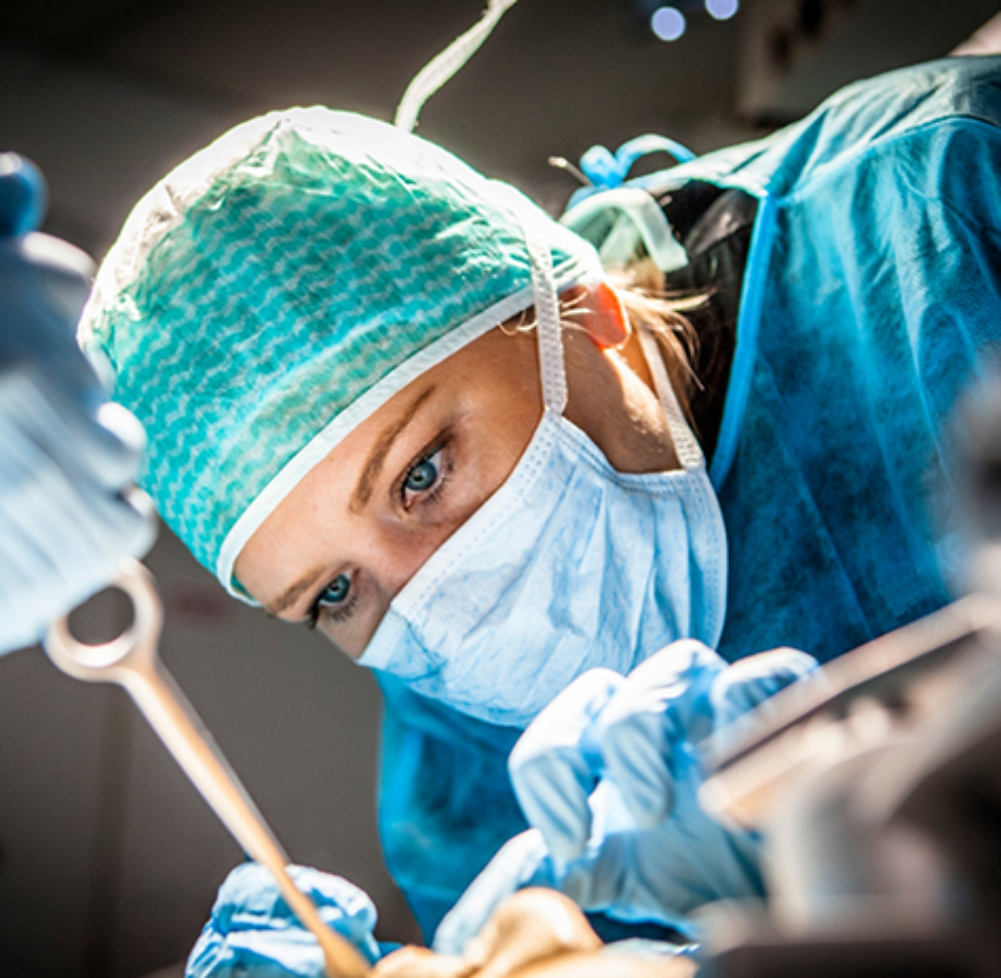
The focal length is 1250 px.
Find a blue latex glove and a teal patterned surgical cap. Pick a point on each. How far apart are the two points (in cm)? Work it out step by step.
Blue latex glove: pixel (630, 793), depth: about 36.5 cm
Teal patterned surgical cap: pixel (296, 303), depth: about 47.4 cm
Offset across the image: about 19.6 cm
Depth offset = 47.4 - 36.5 = 10.9 cm
Distance = sqrt(offset across the image^2 + depth offset^2) = sqrt(19.6^2 + 10.9^2) = 22.4 cm
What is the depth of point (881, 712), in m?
0.284
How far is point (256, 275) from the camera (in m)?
0.475
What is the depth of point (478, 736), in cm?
61.9
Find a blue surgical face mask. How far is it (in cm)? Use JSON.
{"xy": [562, 567], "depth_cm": 49.0}
